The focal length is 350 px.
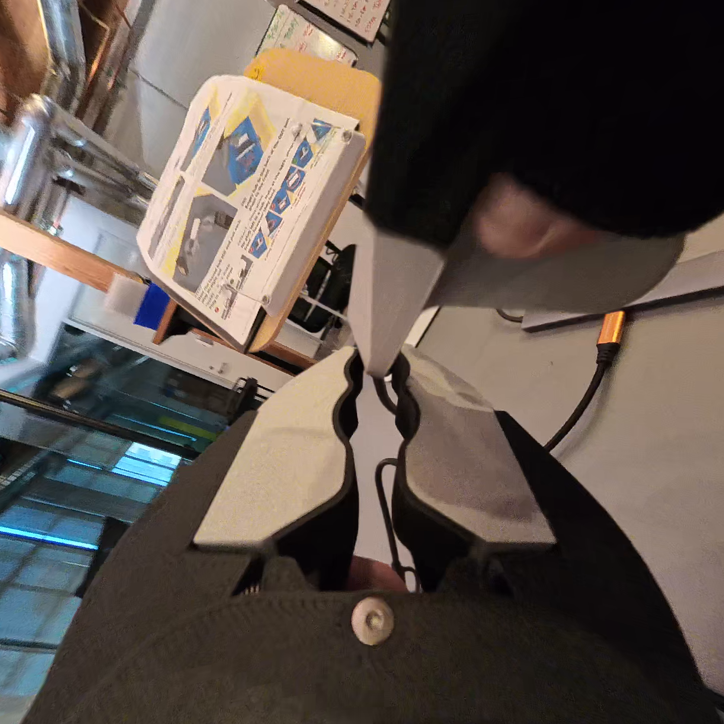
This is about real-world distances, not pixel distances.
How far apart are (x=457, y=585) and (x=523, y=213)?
0.190ft

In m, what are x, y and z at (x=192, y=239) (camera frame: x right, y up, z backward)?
(-0.225, 0.160, -0.484)

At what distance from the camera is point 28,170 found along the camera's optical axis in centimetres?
244.5

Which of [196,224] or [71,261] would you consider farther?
[71,261]

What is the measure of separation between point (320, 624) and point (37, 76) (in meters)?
4.724

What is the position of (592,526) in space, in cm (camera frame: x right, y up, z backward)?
(4.3, -3.1, -6.2)

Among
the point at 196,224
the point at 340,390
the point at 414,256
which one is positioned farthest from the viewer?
the point at 196,224

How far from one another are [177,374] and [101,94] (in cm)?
291.1

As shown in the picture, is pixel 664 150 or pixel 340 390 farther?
pixel 340 390

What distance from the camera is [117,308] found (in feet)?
5.214

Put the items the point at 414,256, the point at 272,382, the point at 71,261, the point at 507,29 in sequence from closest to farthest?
1. the point at 507,29
2. the point at 414,256
3. the point at 71,261
4. the point at 272,382

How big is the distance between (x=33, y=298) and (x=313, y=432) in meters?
4.621

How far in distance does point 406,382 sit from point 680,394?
0.488 feet

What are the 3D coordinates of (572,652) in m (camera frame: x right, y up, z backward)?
(0.028, -0.038, -0.043)

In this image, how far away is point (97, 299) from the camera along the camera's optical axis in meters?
3.691

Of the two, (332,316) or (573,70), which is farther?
(332,316)

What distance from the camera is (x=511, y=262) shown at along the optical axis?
0.219 ft

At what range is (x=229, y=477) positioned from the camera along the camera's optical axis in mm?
75

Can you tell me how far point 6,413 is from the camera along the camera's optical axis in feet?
11.189

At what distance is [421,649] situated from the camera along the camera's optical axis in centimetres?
4.4

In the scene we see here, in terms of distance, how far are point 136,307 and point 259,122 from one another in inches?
57.21

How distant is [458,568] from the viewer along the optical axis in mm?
56

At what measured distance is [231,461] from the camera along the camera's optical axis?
0.079 metres
